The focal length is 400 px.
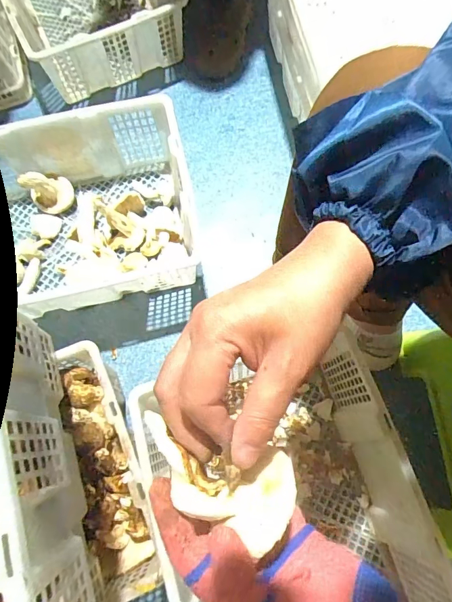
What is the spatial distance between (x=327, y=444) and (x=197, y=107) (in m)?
0.758

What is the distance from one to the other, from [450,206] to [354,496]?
599 millimetres

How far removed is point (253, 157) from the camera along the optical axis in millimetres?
865

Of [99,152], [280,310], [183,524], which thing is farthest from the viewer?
[99,152]

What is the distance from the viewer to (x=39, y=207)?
2.750 ft

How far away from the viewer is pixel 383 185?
22.5 cm

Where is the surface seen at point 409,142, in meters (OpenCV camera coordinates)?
(0.101, -0.087, 0.221)

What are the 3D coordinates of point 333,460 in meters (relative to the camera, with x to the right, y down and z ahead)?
(0.185, 0.275, 0.693)

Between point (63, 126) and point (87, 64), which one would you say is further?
point (87, 64)

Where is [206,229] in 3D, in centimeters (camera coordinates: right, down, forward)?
(-4.0, -14.6, 82.5)

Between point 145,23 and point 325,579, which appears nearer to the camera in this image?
point 325,579

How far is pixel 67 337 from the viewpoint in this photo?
0.768m

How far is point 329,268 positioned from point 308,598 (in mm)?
174

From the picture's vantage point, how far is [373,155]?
0.765 feet

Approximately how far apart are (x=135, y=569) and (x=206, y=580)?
44.2cm

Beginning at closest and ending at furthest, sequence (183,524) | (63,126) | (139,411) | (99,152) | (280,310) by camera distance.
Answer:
(280,310) → (183,524) → (139,411) → (63,126) → (99,152)

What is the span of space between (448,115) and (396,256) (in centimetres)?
9.2

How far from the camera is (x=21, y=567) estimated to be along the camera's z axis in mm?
246

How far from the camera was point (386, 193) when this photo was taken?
22.5 cm

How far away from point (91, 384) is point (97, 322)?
5.99 inches

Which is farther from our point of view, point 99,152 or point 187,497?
point 99,152

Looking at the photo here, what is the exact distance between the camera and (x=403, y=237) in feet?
0.769

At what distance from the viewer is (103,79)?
0.912 meters
